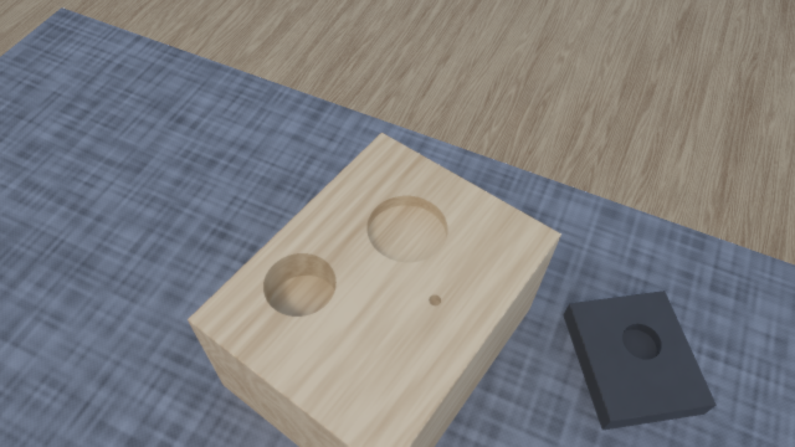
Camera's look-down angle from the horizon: 55°
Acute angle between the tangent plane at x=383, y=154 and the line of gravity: 90°
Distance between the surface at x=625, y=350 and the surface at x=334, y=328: 7 inches
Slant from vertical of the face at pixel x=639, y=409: 88°
